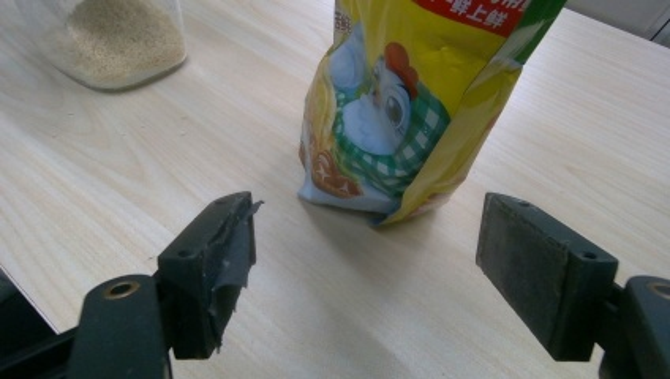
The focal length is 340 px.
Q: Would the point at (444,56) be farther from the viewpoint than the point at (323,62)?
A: No
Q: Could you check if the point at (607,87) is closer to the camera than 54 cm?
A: Yes
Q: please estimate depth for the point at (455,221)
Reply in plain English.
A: Close to 17.5 cm.
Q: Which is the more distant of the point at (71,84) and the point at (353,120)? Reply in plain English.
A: Looks like the point at (71,84).
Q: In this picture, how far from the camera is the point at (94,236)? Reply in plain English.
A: It's about 14.6 cm away.
